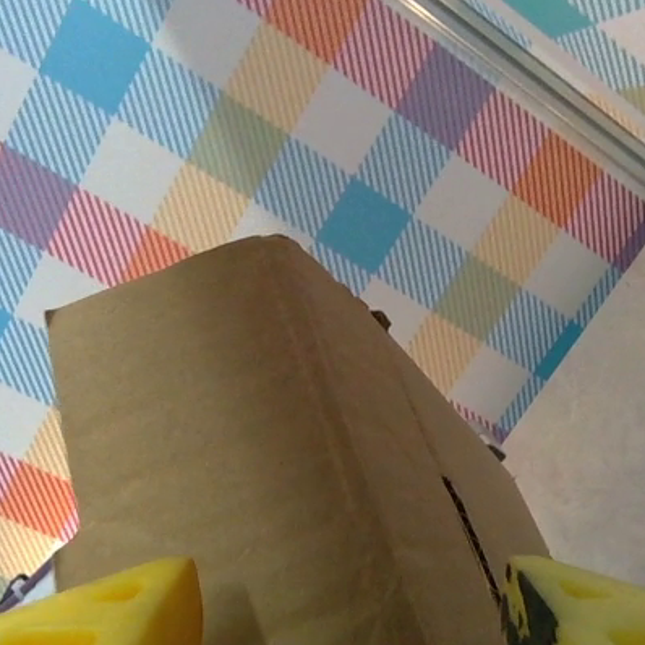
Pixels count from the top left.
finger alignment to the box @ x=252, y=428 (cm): left by 1.8, then up by 0.7
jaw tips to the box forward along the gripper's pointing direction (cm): 3.1
